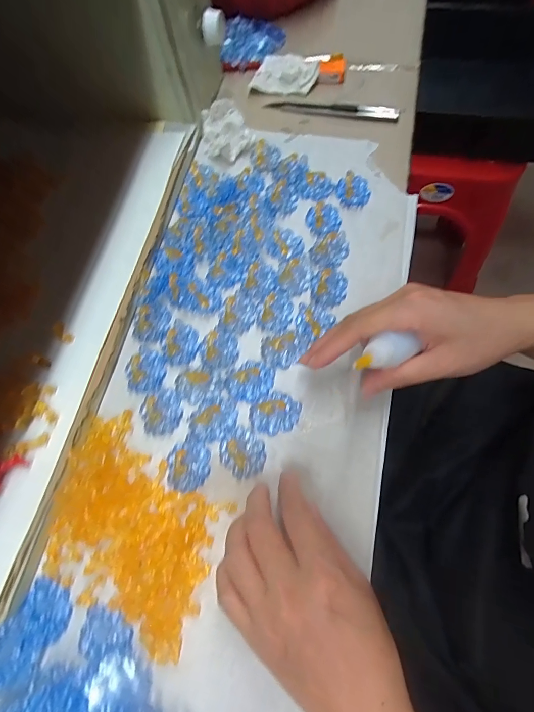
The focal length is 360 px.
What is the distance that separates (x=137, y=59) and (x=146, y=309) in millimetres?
228

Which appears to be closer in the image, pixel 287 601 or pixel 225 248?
pixel 287 601

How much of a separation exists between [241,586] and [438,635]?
18.9cm

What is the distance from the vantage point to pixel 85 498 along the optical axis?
0.244m

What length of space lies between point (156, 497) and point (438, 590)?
23.4 cm

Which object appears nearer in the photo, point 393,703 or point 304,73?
point 393,703

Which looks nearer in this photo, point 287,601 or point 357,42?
point 287,601

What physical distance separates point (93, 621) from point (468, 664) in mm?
263

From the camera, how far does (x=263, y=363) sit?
0.286 metres

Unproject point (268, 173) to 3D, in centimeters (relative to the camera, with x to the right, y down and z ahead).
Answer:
(0.2, -17.9, 36.5)

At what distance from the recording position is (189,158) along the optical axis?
0.373 metres

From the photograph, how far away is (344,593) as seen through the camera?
0.574 ft

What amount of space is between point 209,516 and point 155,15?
15.17 inches

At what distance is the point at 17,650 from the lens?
21.2 centimetres

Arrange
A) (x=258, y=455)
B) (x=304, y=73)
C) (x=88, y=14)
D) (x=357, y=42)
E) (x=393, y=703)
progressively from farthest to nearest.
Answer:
(x=357, y=42) → (x=304, y=73) → (x=88, y=14) → (x=258, y=455) → (x=393, y=703)

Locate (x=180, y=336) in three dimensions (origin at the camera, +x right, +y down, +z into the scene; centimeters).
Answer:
(-7.1, -1.5, 30.0)

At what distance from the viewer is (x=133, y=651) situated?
0.214 m

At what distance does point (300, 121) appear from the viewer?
0.396 m

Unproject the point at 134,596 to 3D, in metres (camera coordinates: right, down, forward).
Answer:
(-0.082, 0.148, 0.218)

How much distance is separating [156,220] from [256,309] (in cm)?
12.2

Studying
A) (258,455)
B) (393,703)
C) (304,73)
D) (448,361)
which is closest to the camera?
(393,703)

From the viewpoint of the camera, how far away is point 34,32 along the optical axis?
335 millimetres

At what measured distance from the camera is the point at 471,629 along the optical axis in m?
0.254
